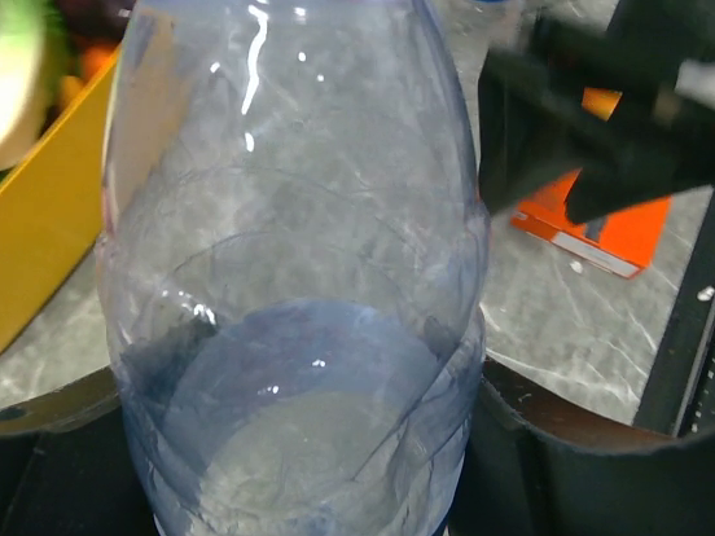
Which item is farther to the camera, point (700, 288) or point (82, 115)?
point (700, 288)

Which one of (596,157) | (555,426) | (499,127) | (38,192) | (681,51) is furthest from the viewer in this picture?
(38,192)

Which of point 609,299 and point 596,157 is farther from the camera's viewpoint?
point 609,299

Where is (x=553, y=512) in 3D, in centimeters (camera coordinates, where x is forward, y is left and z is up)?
(6.2, -2.4, -3.0)

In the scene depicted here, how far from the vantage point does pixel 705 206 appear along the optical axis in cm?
41.0

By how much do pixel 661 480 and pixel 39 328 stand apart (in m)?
0.400

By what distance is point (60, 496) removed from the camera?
6.5 cm

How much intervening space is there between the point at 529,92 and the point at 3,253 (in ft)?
0.959

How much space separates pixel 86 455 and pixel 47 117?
33.0 cm

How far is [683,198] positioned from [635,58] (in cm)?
29.2

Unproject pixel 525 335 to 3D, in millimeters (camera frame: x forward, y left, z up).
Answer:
(363, -119, -48)

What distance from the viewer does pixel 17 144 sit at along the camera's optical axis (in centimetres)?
29.0

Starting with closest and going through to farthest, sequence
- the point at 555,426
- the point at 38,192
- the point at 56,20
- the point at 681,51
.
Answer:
the point at 555,426, the point at 681,51, the point at 38,192, the point at 56,20

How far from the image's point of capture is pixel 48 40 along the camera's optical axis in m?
0.311

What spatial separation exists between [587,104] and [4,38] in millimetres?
313

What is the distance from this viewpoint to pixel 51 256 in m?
0.330

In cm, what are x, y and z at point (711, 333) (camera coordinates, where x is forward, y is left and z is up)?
(37.2, -25.8, -4.8)

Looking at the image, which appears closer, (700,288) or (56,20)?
(56,20)

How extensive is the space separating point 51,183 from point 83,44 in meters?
0.132

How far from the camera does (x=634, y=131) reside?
0.594ft

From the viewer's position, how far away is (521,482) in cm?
7.0

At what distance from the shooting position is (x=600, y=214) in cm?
26.2

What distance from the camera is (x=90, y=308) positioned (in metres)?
0.359
